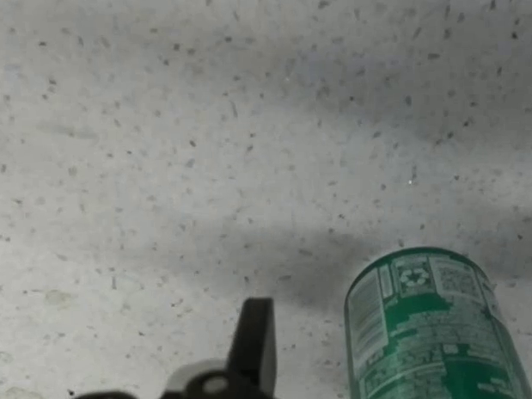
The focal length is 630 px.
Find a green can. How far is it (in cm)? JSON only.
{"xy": [449, 366], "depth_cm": 17.3}
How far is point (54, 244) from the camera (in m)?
0.22
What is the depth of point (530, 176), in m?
0.20
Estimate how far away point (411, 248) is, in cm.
21.9
